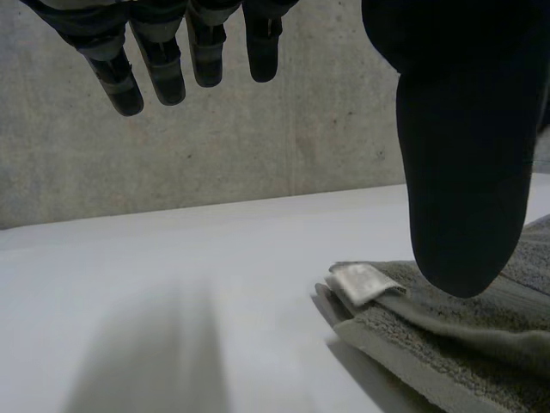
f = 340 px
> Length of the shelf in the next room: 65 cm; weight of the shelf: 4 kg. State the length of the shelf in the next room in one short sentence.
The shelf in the next room is 65 cm long.
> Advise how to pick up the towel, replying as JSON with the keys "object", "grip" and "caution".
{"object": "towel", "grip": "pinch all the layers together near an edge", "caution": "lift slowly so that it doesn't unfold"}
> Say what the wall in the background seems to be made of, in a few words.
Bare concrete
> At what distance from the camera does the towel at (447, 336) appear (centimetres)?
Roughly 14.7 cm.
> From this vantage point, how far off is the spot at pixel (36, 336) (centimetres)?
Approximately 26.7 cm.
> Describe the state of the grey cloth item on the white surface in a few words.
Folded in layers
